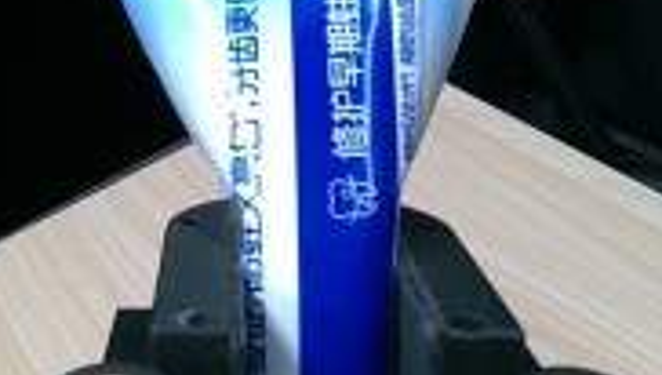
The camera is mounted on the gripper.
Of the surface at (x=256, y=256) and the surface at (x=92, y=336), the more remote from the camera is the surface at (x=92, y=336).
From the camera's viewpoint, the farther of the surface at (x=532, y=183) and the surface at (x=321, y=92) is the surface at (x=532, y=183).
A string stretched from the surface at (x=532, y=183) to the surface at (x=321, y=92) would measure 375 mm.
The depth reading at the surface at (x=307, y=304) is 87 mm.
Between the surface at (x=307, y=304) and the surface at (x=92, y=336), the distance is 325 mm.
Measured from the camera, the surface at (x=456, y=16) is 93 mm away.
